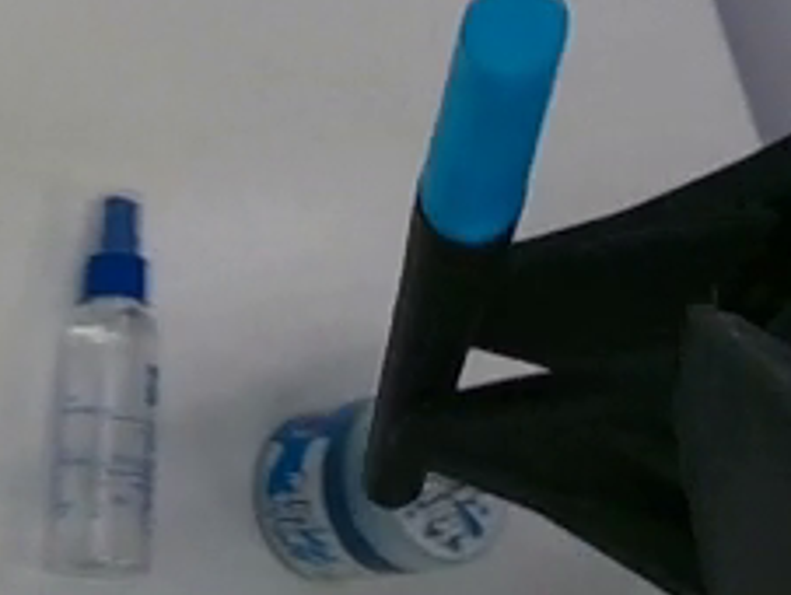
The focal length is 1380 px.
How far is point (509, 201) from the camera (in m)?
0.207
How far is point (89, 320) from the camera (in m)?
0.463
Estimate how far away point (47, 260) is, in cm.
48.0
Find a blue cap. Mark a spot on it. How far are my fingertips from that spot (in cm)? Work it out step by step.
Where the fingertips would meet: pixel (297, 331), depth ≈ 14.9 cm
Blue cap: pixel (512, 40), depth ≈ 19.4 cm
Forward = object depth - fingertip depth = 19.4 - 14.9 = 4.5 cm
Right of the fingertips ≈ 2.8 cm
Down from the fingertips ≈ -3.6 cm
Total distance = √(forward² + right² + down²) = √(4.5² + 2.8² + (-3.6)²) = 6.4 cm
